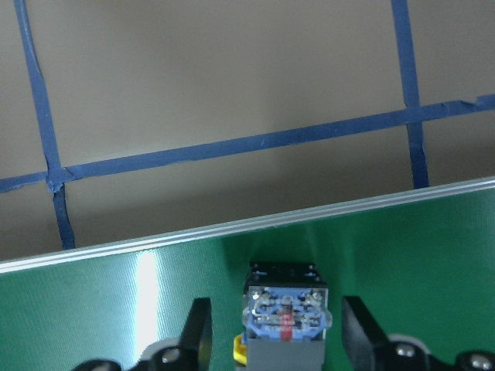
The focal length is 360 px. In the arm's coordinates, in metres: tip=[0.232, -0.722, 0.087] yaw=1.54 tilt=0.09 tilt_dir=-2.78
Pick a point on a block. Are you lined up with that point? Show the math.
Block: at (286, 317)
Going straight down, the gripper lands at: (275, 314)
Error right in the picture ≈ 0.005 m
Error up in the picture ≈ -0.001 m
Picture right, in the arm's axes = (cos(yaw), sin(yaw)) = (cos(1.54), sin(1.54)) = (0.031, 1.000)
Picture up, in the arm's axes = (-sin(yaw), cos(yaw)) = (-1.000, 0.031)
Move = error right × picture right + error up × picture up = 0.005 × (0.031, 1.000) + (-0.001) × (-1.000, 0.031) = (0.001, 0.005) m
New position = tip + move = (0.232, -0.722) + (0.001, 0.005) = (0.233, -0.717) m
Length of the move = √(0.001² + 0.005²) = 0.005 m
Lined up (within 0.02 m)? 0.005 < 0.02, so yes
